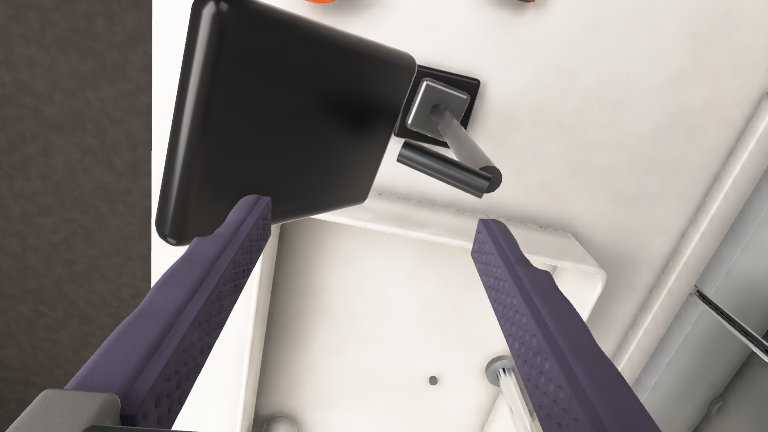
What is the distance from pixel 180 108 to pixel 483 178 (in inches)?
7.26

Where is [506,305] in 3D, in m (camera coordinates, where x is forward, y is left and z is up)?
(0.128, -0.037, -0.027)

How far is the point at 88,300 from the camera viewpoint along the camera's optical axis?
1.75 m

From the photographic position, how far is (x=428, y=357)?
767 millimetres

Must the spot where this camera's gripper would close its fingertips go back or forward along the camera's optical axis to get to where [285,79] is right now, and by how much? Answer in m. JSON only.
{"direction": "forward", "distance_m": 0.032}

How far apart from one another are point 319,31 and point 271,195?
8.9cm

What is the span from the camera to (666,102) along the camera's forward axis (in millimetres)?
587

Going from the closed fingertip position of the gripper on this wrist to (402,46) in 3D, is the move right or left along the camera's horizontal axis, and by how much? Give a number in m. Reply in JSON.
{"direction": "right", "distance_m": 0.028}

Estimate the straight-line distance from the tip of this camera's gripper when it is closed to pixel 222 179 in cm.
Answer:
8.2

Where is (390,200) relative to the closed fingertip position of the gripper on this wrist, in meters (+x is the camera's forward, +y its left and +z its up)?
(0.450, -0.013, 0.027)

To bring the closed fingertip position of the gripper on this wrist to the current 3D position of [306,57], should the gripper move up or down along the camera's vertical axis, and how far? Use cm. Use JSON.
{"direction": "up", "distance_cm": 8.1}

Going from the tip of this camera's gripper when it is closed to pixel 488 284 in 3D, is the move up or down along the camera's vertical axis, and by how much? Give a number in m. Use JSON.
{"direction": "down", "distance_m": 0.020}

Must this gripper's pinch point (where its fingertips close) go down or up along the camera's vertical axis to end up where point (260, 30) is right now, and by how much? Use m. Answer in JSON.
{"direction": "up", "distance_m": 0.081}

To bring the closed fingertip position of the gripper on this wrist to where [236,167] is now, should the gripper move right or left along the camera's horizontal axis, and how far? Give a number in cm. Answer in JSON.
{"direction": "left", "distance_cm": 6.7}

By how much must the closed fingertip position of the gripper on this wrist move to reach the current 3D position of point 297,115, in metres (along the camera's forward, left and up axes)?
(0.051, 0.041, 0.056)

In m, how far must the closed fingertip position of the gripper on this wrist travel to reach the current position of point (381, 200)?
0.44

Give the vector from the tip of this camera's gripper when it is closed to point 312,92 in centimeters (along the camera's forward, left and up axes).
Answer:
(5.2, 3.3, 6.8)

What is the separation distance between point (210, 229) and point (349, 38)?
124mm

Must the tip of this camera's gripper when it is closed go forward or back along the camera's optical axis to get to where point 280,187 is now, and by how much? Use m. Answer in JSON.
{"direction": "forward", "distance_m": 0.070}

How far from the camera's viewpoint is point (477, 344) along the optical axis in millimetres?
756
